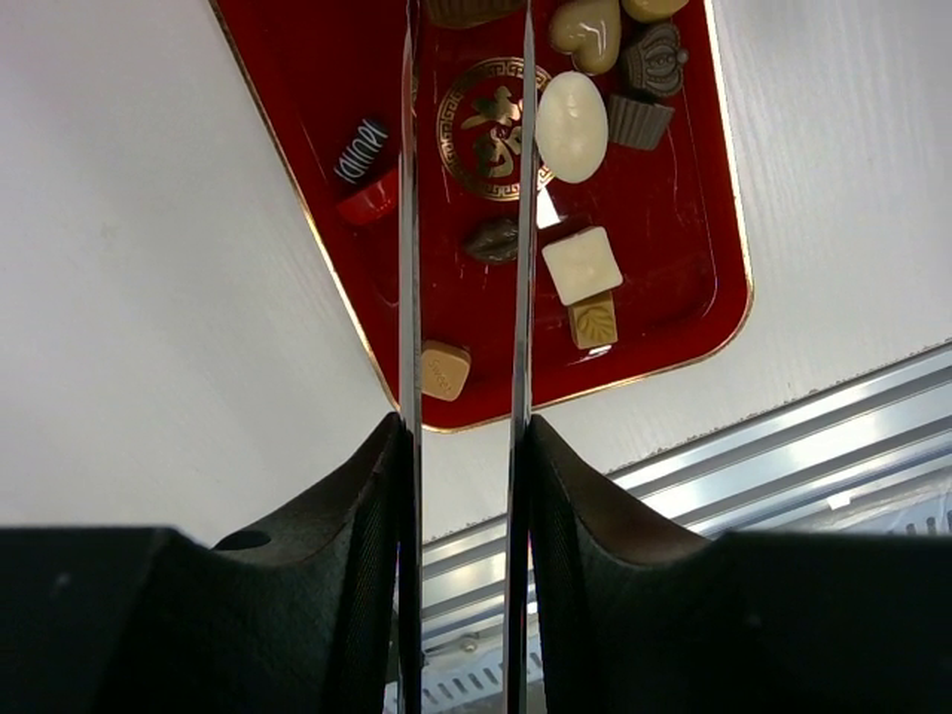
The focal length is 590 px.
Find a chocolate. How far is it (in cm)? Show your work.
Location: (573, 125)
Endpoints: (571, 72), (571, 183)
Apparent size = 183 - 72 = 111 px
Actual size ≈ 4.0 cm
Depth = focal length · actual size / apparent size = 590 · 4.0 / 111 = 21.3 cm
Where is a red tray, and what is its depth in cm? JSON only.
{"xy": [677, 305], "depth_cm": 26.9}
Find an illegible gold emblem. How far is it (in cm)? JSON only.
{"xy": [469, 125], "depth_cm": 23.6}
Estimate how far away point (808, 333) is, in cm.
27.8
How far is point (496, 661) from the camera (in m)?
0.369
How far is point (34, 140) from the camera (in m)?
0.239
